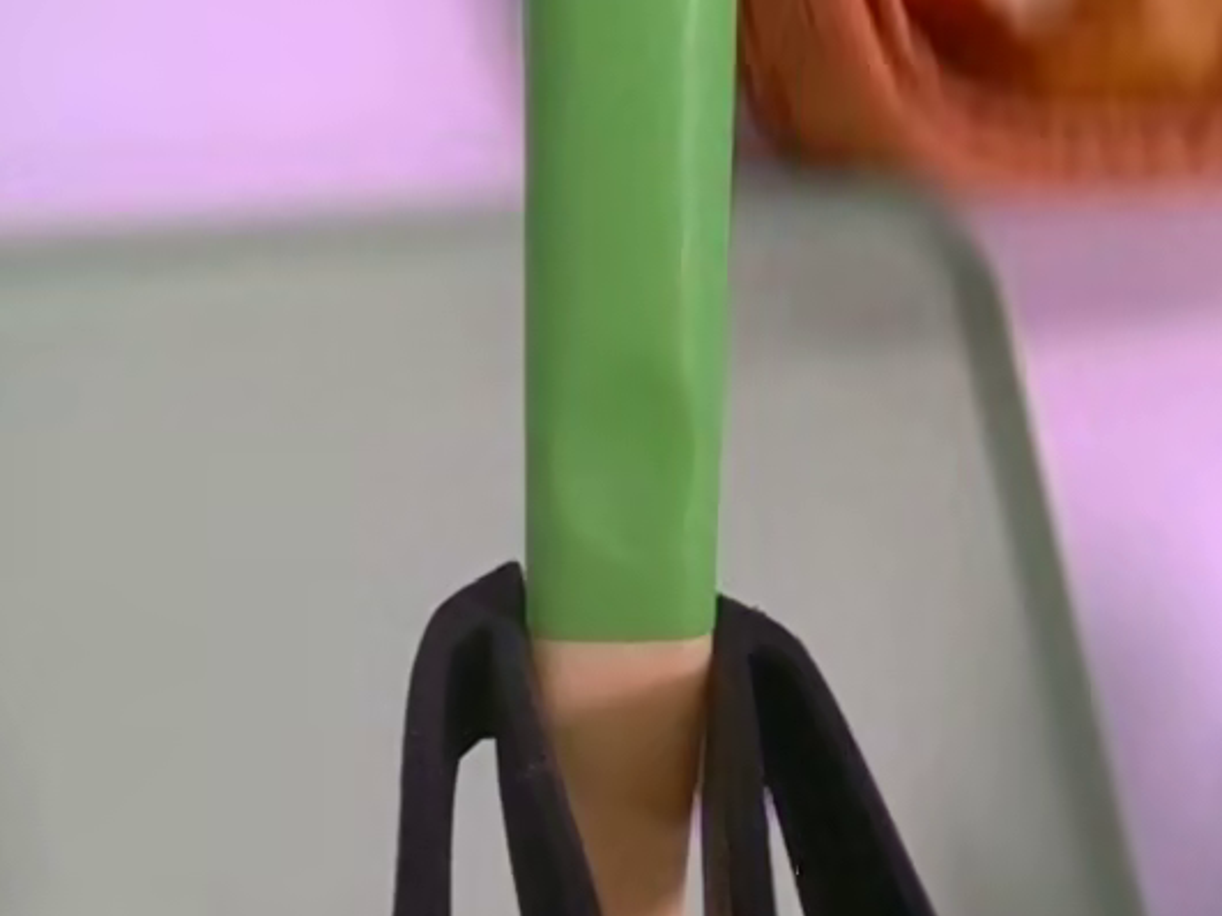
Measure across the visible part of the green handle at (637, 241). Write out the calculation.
Physical span ≈ 1.7 cm
Endpoints: (524, 239), (727, 244)
Apparent span = √((727 - 524)² + (244 - 239)²) = 203 px
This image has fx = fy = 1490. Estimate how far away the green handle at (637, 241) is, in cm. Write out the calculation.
Depth = focal length × physical span / apparent span = 1490 × 1.7 / 203 = 12.5 cm
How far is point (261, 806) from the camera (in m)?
0.317
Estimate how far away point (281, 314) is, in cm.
33.6
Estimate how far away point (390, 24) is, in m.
0.357
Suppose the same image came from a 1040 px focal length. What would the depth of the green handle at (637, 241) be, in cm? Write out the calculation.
Depth = focal length × physical span / apparent span = 1040 × 1.7 / 203 = 8.7 cm
